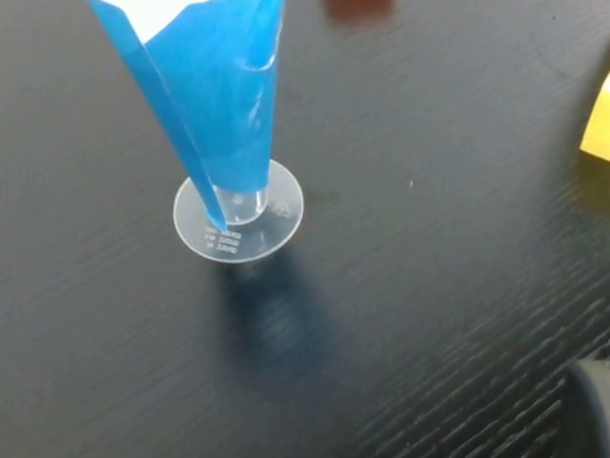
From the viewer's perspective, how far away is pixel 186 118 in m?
0.24

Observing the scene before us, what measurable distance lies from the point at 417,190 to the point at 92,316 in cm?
13.5

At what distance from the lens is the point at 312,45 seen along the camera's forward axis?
371mm

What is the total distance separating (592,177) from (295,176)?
0.12 m

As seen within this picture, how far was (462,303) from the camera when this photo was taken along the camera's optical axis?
0.29 metres

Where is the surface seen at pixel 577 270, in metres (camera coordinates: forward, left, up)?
(0.291, -0.101, -0.015)

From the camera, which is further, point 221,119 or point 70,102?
point 70,102

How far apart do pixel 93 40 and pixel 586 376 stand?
0.33m

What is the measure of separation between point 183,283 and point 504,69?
174 millimetres

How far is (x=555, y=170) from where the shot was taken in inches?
12.54

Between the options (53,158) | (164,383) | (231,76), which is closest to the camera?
(231,76)

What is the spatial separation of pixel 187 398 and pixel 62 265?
78 millimetres

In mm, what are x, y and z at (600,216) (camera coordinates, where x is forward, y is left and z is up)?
(304, -115, 5)

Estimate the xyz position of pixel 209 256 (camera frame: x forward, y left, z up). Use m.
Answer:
(0.305, 0.037, -0.011)

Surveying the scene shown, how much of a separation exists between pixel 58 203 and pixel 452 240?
0.16 meters

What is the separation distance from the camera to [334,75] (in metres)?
0.36

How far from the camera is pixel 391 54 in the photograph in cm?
36.4

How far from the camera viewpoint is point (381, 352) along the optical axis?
10.92 inches

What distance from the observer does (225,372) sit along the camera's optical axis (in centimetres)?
27.7

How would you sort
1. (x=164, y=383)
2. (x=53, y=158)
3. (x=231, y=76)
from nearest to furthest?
(x=231, y=76)
(x=164, y=383)
(x=53, y=158)

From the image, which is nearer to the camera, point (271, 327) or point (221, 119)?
point (221, 119)

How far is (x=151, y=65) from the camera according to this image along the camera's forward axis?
21.9 cm
